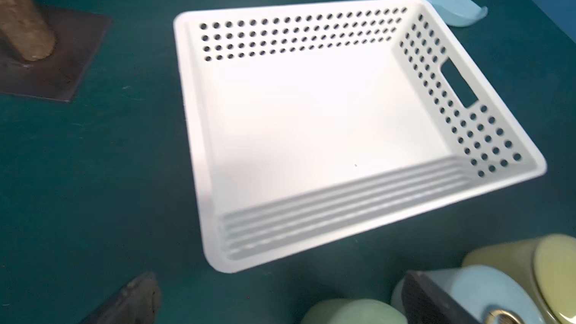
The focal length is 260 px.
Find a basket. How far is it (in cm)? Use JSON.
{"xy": [353, 126], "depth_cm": 33.4}
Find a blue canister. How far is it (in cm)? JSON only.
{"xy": [482, 289], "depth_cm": 18.3}
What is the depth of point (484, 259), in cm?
25.1
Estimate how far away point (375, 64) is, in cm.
38.8
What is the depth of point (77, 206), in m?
0.252
